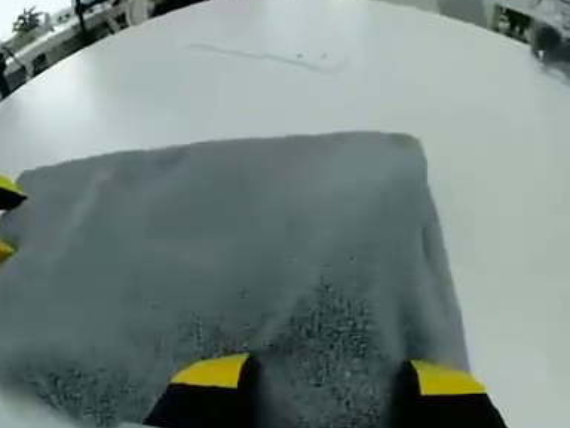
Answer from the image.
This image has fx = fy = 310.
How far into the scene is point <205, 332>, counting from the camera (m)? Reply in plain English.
Point <205, 332> sits 0.115 meters from the camera.
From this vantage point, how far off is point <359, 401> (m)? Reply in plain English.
Measured from the camera, point <359, 401> is 0.091 meters away.
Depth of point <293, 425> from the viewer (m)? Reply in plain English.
Seen from the camera, point <293, 425> lies at a depth of 0.089 meters.
